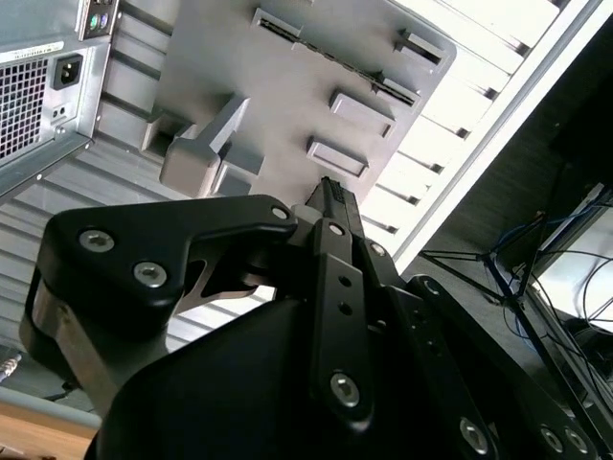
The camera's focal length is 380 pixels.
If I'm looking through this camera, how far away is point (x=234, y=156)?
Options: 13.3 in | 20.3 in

13.3 in

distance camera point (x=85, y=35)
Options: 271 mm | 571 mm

271 mm

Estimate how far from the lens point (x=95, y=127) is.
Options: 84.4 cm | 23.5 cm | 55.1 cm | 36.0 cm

36.0 cm

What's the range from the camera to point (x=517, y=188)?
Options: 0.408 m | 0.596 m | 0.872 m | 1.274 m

1.274 m

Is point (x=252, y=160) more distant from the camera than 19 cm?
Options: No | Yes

Yes

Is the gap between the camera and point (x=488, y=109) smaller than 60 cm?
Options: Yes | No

Yes

